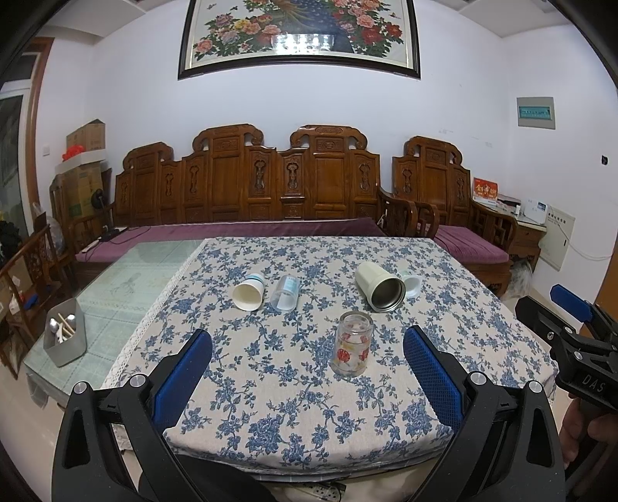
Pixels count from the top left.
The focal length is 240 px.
I'd like to know the width of the white paper cup. Measure in mm.
72
Give the 3D distance separating the carved wooden sofa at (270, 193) and the white paper cup at (249, 294). Measure in mm.
1145
Can you see whether the blue-flowered tablecloth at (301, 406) or the carved wooden sofa is farther from the camera?
carved wooden sofa
Tell me the distance from the camera to the white paper cup. Measure in mm.
522
